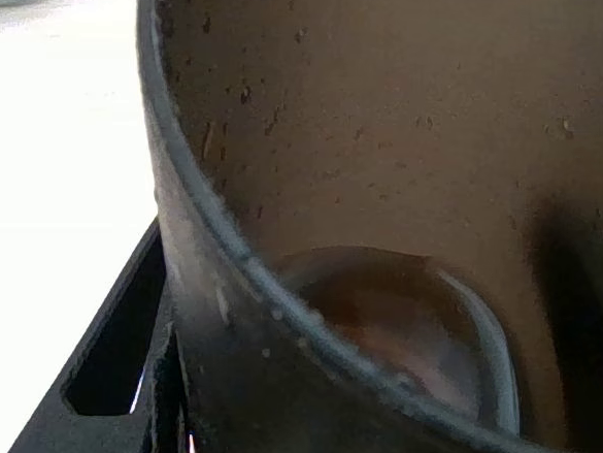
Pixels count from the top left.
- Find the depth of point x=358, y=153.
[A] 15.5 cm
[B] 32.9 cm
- A
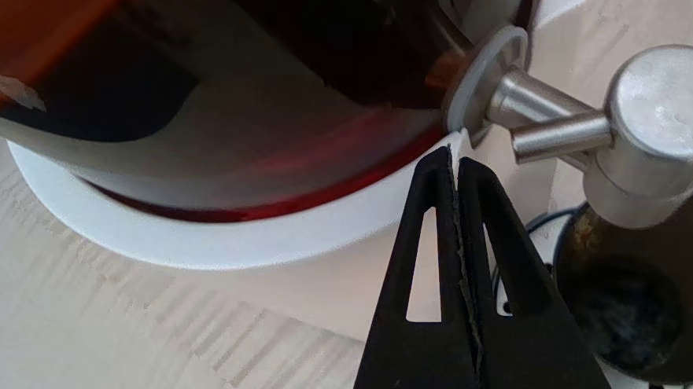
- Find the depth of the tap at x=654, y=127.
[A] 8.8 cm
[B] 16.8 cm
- A
